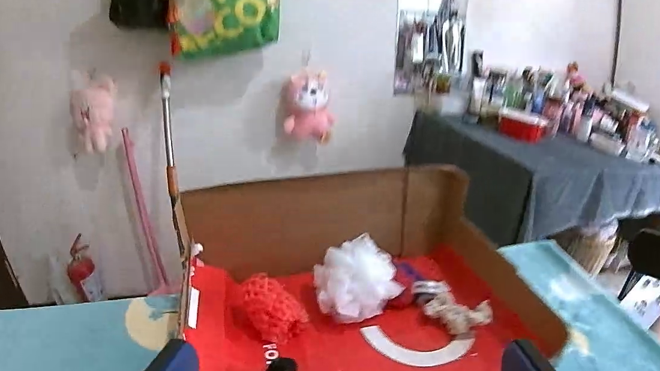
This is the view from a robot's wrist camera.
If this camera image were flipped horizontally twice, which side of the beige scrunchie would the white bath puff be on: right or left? Left
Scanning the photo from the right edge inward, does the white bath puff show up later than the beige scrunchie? Yes
